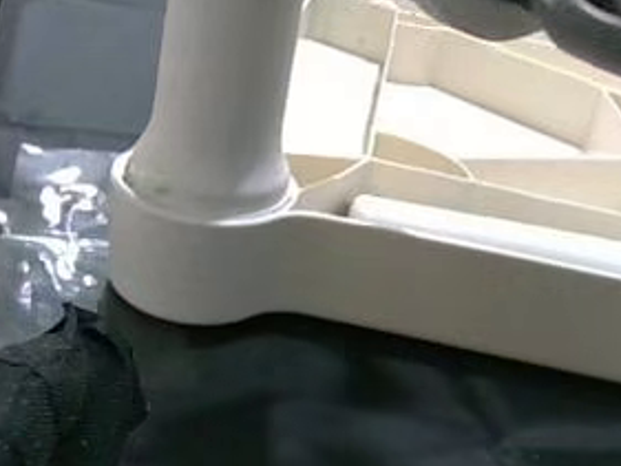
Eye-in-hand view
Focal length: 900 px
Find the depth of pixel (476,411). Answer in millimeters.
I'd estimate 260 millimeters.
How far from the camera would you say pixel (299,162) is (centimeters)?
I'd estimate 30.0 centimeters.
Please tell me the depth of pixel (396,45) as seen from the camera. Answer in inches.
Its depth is about 19.4 inches.
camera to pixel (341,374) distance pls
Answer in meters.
0.265 meters from the camera.
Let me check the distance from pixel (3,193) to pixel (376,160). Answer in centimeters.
13.4 centimeters or so.
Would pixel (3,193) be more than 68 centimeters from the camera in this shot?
no
